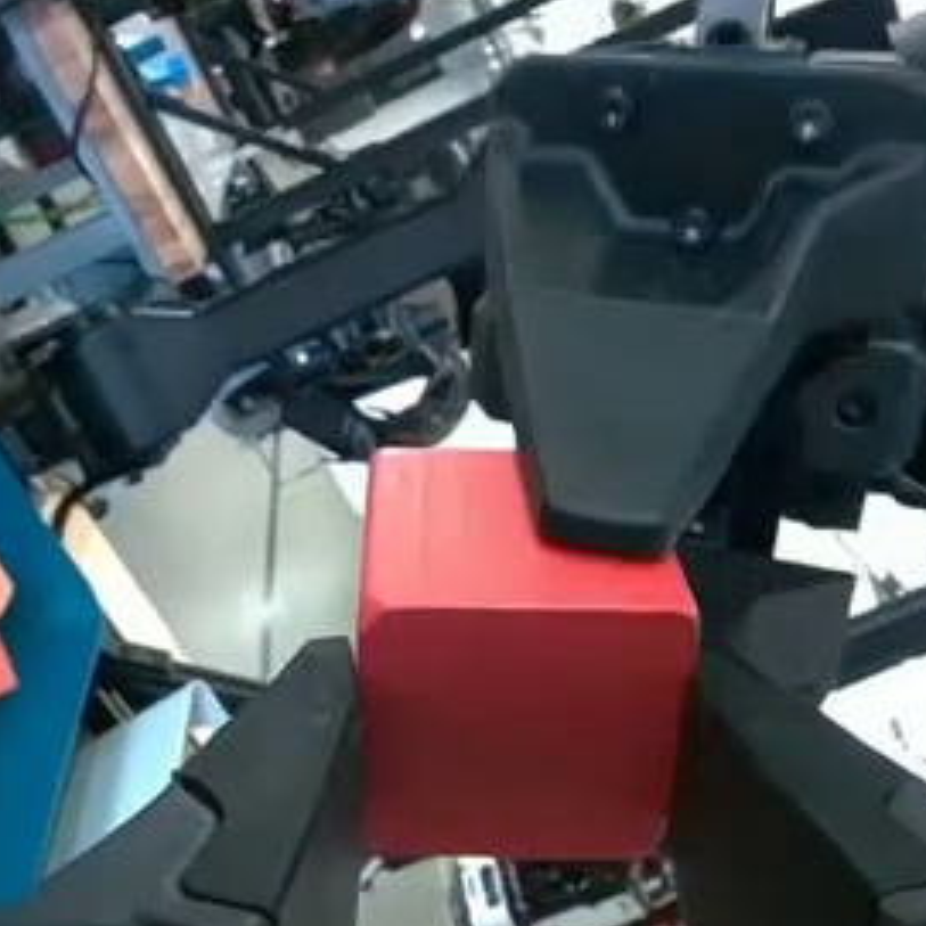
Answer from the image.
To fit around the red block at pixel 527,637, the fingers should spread 2.8 cm.
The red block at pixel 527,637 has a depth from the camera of 9.3 cm.
